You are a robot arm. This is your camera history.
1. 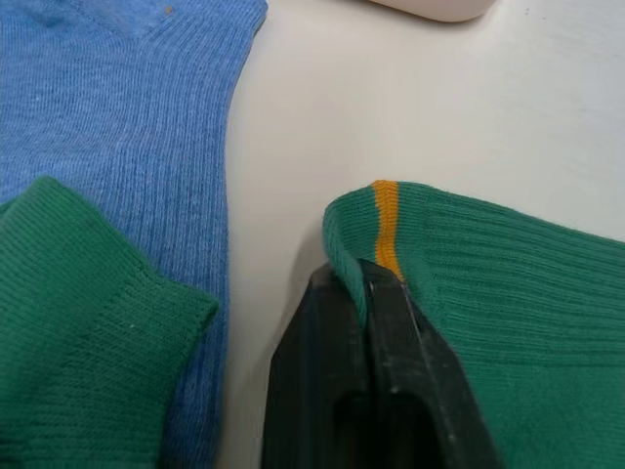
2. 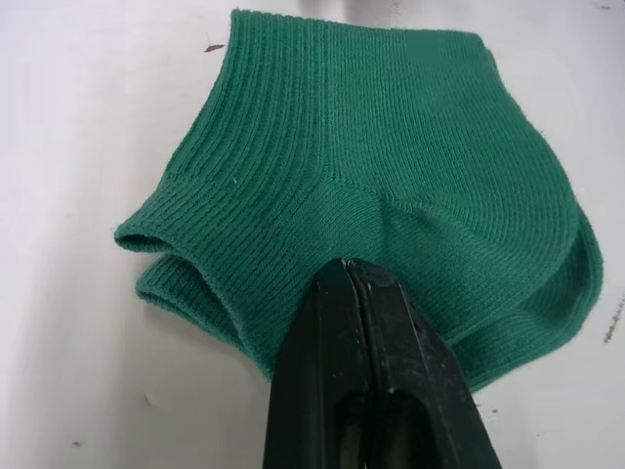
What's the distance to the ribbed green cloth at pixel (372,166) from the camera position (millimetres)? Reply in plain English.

104 millimetres.

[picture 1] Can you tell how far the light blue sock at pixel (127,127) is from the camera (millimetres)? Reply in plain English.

Its depth is about 108 millimetres.

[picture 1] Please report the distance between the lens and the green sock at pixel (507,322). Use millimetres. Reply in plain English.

Estimated at 98 millimetres.

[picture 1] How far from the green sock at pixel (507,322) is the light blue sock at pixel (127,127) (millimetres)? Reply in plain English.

My estimate is 115 millimetres.

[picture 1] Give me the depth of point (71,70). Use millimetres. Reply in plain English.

Looks like 118 millimetres.

